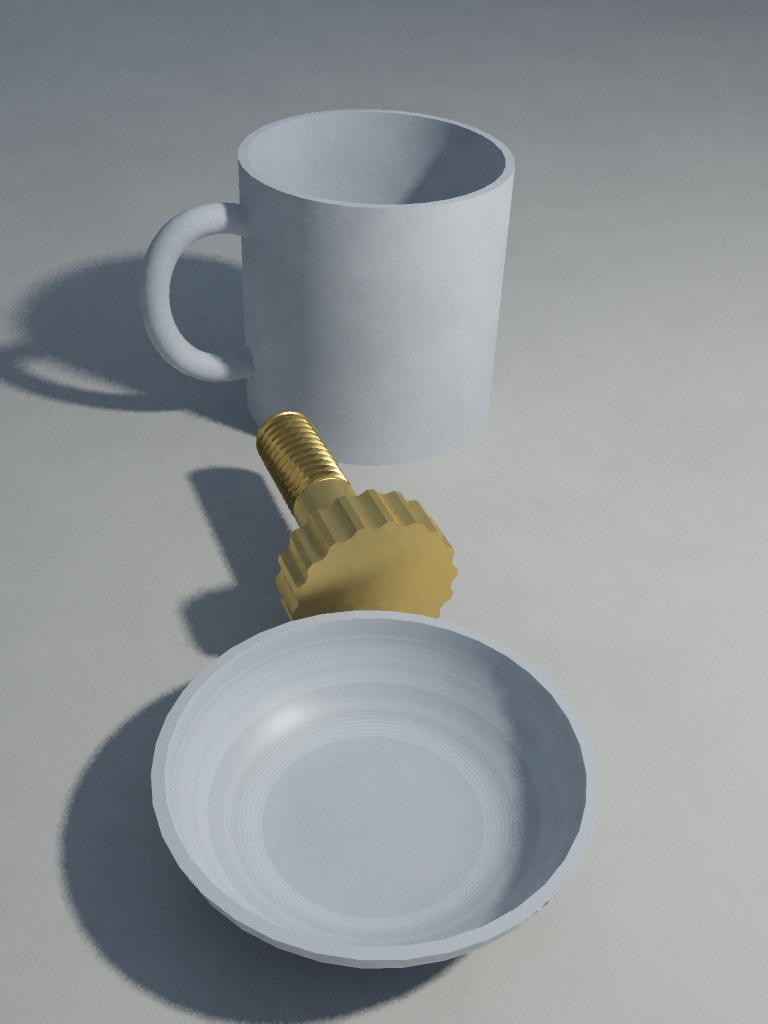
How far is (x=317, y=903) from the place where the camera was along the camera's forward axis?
26.0 cm

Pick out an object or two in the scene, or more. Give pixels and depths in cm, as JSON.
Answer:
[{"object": "mug", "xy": [357, 278], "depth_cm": 36.4}, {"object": "bowl", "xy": [375, 788], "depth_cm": 28.7}]

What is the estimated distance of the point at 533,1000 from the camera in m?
0.248

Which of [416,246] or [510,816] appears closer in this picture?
[510,816]

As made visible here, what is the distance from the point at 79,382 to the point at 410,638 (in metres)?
0.202

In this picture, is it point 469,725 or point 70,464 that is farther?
point 70,464

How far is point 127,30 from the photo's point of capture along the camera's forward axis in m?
0.831

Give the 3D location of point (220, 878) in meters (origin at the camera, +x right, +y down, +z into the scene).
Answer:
(-0.036, 0.080, 0.253)

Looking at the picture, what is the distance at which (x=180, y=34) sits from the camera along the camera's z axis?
828 mm

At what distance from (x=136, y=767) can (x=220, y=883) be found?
0.054m

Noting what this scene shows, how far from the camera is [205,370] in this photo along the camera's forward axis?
404 mm

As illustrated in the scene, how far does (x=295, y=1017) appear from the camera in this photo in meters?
0.243

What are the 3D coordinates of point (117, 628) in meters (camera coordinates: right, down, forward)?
(-0.077, 0.034, 0.335)

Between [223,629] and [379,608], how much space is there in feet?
0.161

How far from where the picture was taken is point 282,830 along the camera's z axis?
0.904 feet

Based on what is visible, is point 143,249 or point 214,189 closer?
point 143,249

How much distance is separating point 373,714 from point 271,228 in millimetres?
160

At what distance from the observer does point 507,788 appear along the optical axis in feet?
0.934
